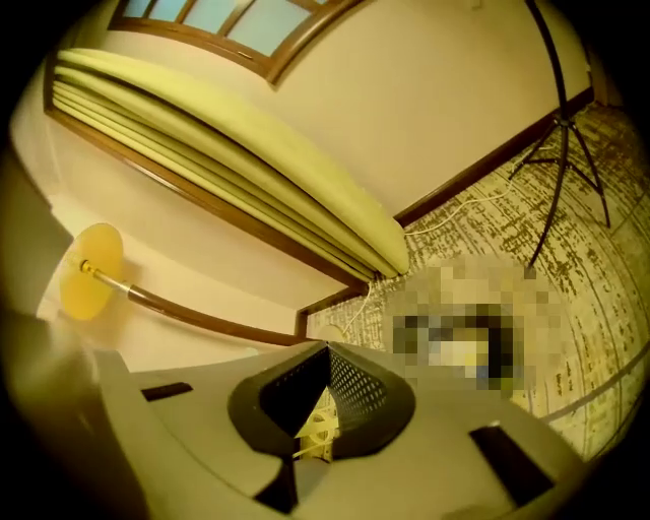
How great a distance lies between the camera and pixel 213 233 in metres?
0.55

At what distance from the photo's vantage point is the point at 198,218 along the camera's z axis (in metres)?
0.49

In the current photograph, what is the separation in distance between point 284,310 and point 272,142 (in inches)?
41.70

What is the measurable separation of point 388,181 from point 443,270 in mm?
478

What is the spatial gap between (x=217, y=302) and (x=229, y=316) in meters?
0.11

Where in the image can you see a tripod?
(562, 153)

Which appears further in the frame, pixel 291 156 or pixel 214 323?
pixel 214 323

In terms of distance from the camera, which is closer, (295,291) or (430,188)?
(430,188)

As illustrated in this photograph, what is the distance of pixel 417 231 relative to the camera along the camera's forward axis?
751mm

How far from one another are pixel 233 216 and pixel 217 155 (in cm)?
20.7

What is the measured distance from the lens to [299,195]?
437mm

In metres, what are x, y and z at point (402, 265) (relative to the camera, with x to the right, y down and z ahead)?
(0.362, 0.004, 0.680)

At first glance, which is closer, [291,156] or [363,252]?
[291,156]

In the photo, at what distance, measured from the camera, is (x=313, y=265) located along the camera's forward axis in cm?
67.4

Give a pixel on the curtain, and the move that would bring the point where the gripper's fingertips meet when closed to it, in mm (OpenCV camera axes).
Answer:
[253,174], offset (-199, -309, 264)

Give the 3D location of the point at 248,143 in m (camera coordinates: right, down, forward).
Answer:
(-0.196, -0.304, 0.299)

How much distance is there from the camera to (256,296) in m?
1.01

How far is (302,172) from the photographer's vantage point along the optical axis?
14.63 inches

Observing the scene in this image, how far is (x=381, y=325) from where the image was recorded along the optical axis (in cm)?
70.9
